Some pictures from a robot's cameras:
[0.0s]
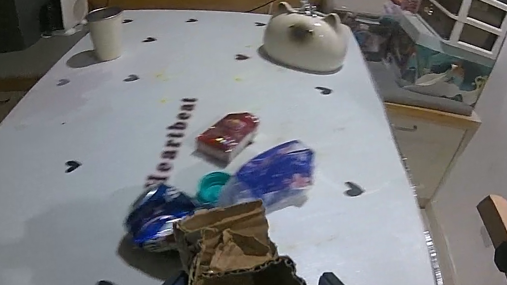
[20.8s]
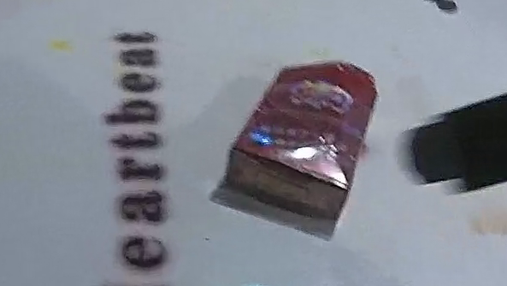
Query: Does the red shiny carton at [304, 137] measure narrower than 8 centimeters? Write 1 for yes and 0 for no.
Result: 1
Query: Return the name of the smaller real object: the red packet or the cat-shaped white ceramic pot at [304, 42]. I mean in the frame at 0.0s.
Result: red packet
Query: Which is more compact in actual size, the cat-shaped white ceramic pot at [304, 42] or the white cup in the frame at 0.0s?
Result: white cup
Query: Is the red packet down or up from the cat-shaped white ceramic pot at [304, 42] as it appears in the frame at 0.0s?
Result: down
